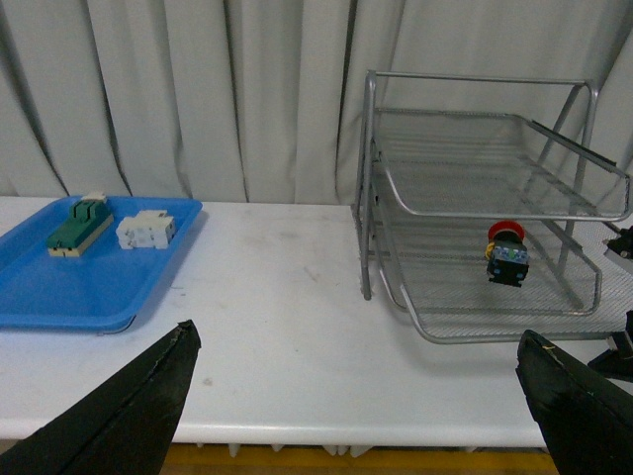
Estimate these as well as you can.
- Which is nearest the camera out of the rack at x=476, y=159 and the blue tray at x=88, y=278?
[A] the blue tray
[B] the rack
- A
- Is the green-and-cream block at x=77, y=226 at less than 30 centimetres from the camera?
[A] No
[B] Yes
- A
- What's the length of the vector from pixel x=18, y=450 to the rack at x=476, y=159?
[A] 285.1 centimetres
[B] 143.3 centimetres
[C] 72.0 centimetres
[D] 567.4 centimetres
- C
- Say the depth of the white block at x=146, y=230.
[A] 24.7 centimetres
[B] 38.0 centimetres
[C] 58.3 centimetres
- C
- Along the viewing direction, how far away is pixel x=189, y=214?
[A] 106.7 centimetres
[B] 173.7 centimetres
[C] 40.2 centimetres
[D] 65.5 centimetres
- D
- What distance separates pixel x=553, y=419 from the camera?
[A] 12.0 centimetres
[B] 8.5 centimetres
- B
